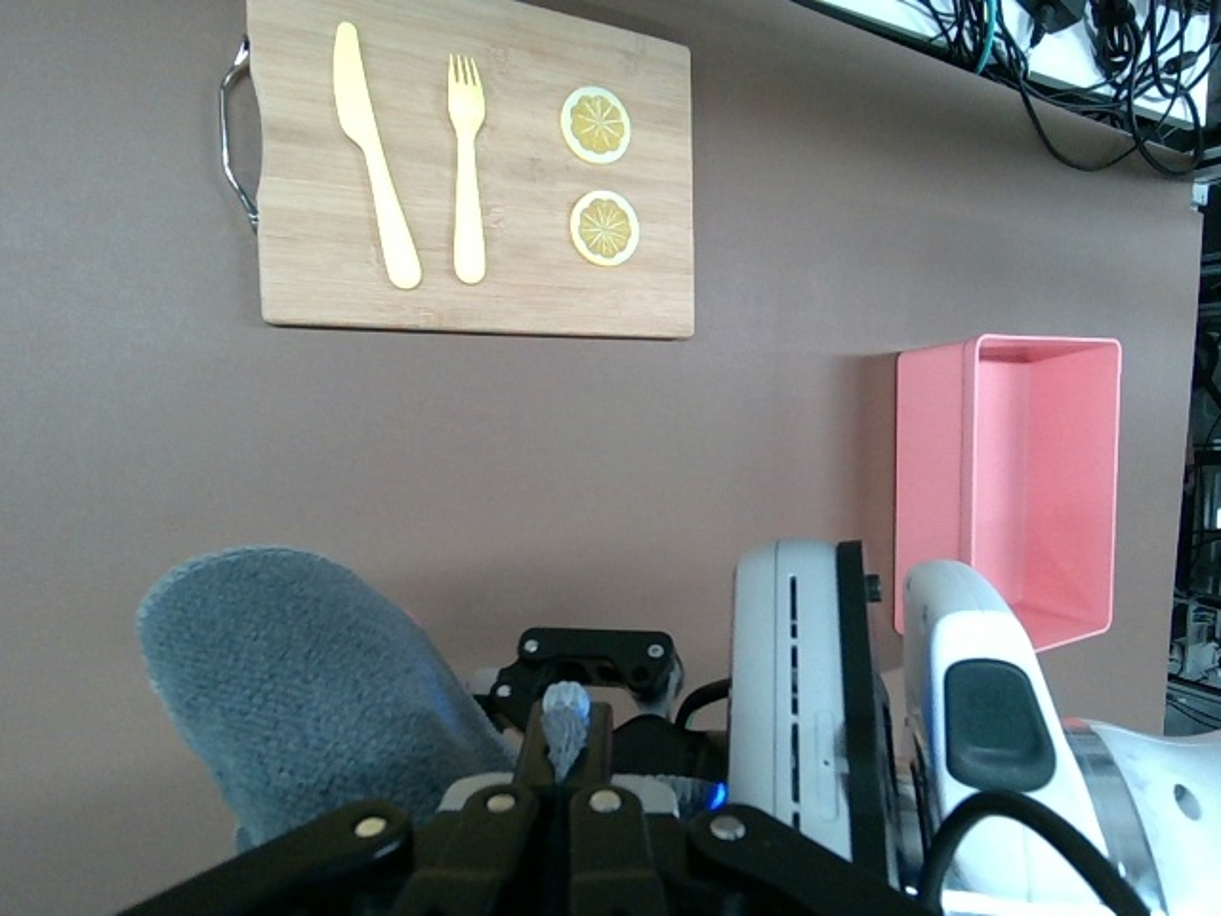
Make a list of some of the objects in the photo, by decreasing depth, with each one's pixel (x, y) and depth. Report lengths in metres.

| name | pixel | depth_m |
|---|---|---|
| black cable bundle | [1149, 71] | 1.007 |
| pink plastic box | [1008, 445] | 0.924 |
| wooden cutting board | [319, 256] | 0.498 |

